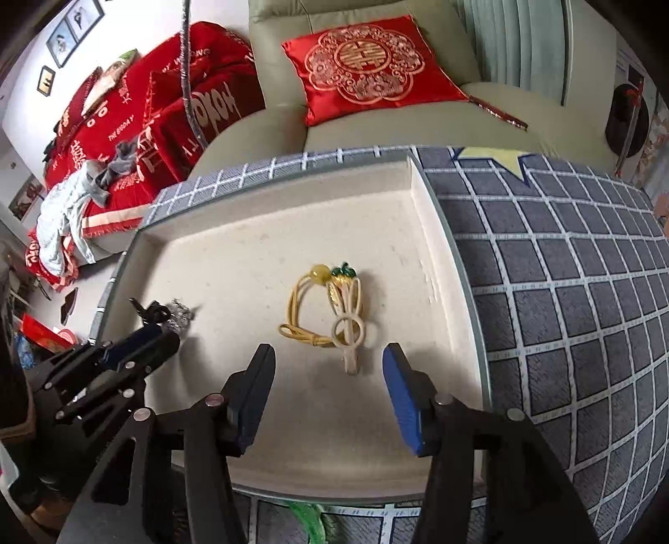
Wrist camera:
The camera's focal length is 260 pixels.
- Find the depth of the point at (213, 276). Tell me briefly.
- The range from the camera to the point at (213, 276) is 0.201 metres.
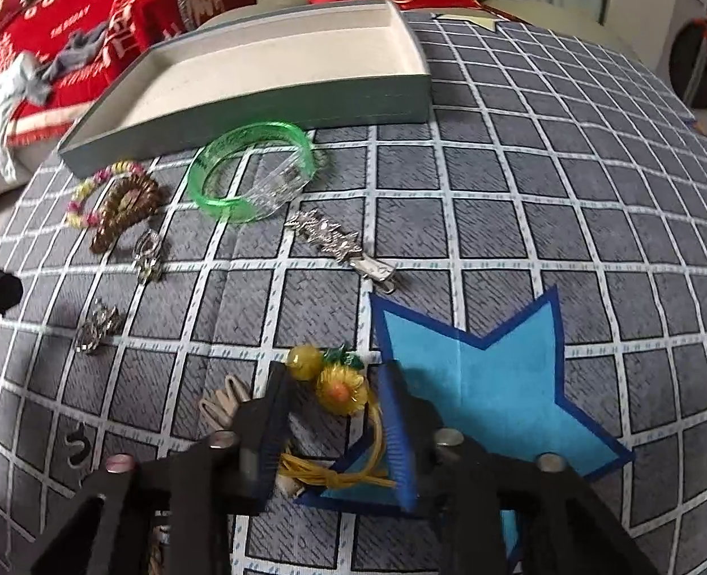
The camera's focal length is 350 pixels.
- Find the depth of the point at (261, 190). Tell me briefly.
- The range from the camera to the point at (261, 190) is 0.167 metres.
